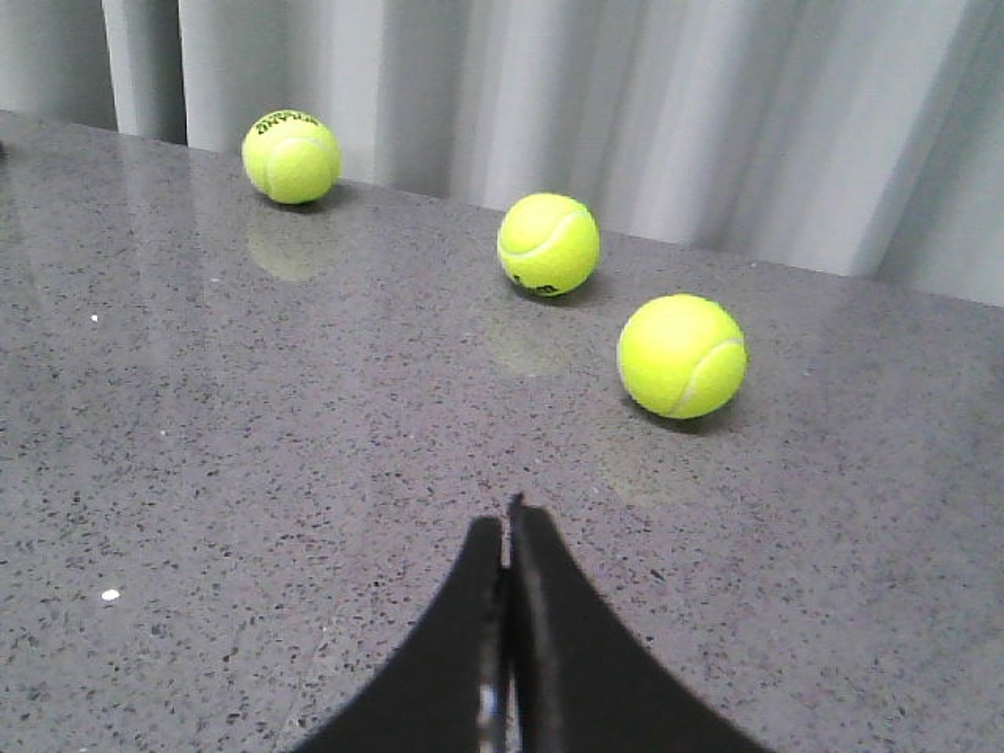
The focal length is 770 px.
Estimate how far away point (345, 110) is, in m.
0.62
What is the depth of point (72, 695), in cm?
25.2
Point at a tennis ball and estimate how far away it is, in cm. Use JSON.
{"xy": [681, 349], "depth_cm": 39.1}
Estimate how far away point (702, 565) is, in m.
0.34
